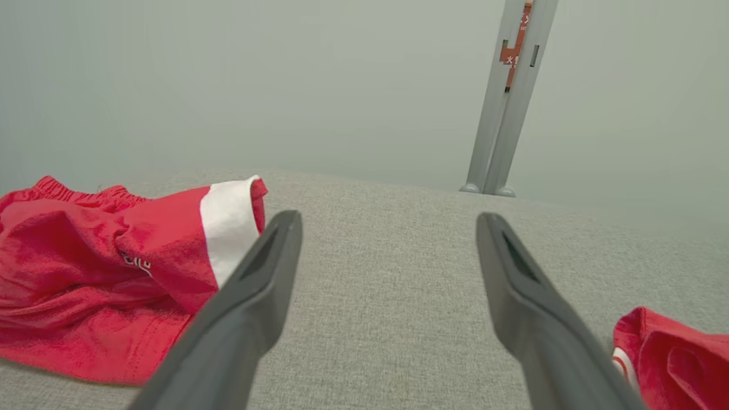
Query: How far does the camera sit from the spot at [91, 376]? In centimeters, please.
Result: 22.3 centimetres
Query: So how far is the spot at [633, 155] from the spot at [513, 397]? In centimeters, please.
Result: 68.0 centimetres
Query: For this image, is the spot at [353, 290] less than 45 centimetres away from the camera? Answer yes or no.
Result: yes
